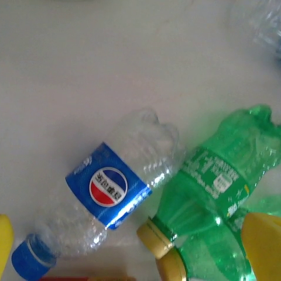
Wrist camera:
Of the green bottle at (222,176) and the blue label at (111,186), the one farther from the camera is the green bottle.
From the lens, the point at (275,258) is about eight centimetres away.
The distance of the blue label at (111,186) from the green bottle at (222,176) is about nine centimetres.
